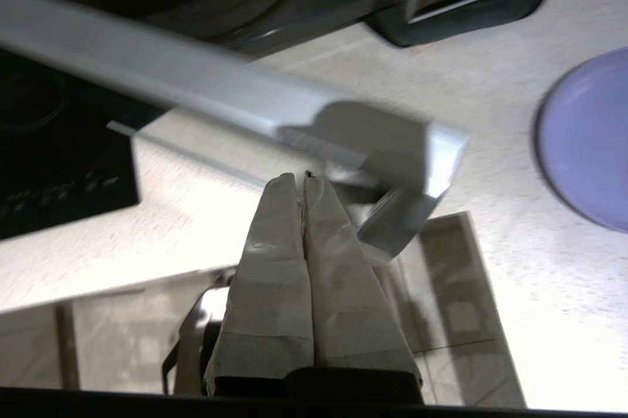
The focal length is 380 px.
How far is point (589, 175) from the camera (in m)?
0.382
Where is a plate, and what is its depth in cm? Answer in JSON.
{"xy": [592, 136], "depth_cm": 38.6}
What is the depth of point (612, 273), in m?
0.374
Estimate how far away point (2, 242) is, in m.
0.552
